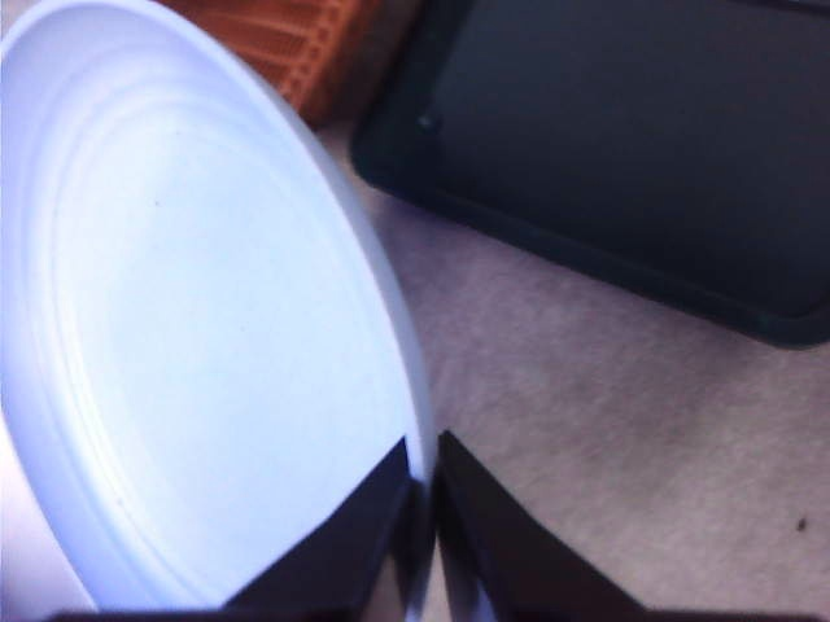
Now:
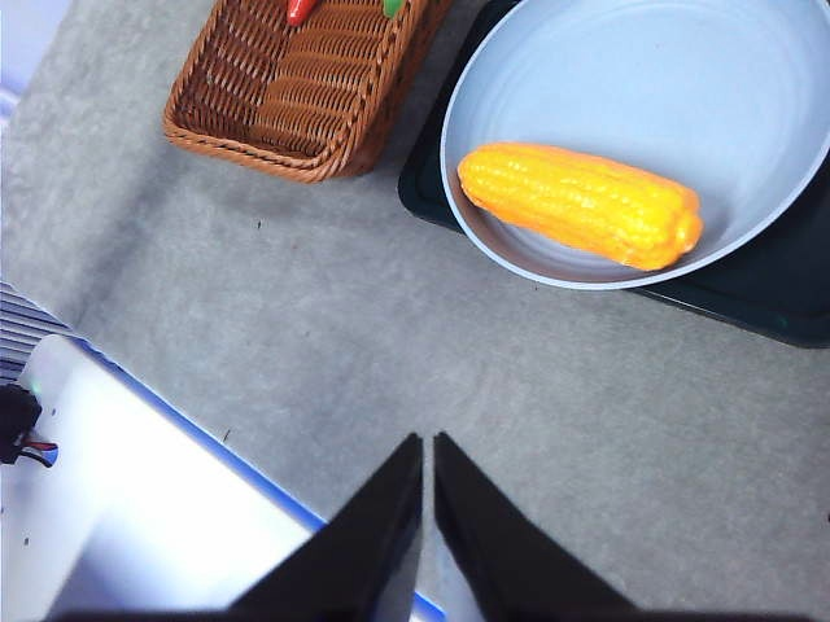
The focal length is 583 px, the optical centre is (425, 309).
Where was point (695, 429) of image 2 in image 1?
[668, 431]
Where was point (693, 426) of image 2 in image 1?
[666, 428]
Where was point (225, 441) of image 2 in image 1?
hidden
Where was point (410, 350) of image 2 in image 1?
hidden
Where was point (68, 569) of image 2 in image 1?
out of view
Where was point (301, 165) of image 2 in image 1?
hidden
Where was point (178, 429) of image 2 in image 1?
hidden
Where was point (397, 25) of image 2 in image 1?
out of view
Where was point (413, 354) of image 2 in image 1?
hidden
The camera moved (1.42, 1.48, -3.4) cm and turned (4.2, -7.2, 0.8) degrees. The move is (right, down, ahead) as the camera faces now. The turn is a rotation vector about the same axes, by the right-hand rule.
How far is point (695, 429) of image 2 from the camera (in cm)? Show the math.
Same point in image 1: (668, 431)
Lens distortion: small
With the camera's turn undone = (668, 431) rotated by (-4.2, 7.2, -0.8) degrees = (767, 482)
Parallax in x = 767 - 695 = 72 px
Pixels from centre = 767 - 425 = 342 px
Depth = (focal length * move right - pixels from centre * move ahead) / parallax = (583 * 1.42 - 342 * (-3.4)) / 72 = (827.86 - (-1162.8)) / 72 = 1990.66 / 72 = 27.6 cm
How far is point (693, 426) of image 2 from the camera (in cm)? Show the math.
Same point in image 1: (666, 428)
Lens distortion: small
With the camera's turn undone = (666, 428) rotated by (-4.2, 7.2, -0.8) degrees = (765, 478)
Parallax in x = 765 - 693 = 72 px
Pixels from centre = 765 - 425 = 340 px
Depth = (focal length * move right - pixels from centre * move ahead) / parallax = (583 * 1.42 - 340 * (-3.4)) / 72 = (827.86 - (-1156)) / 72 = 1983.86 / 72 = 27.6 cm
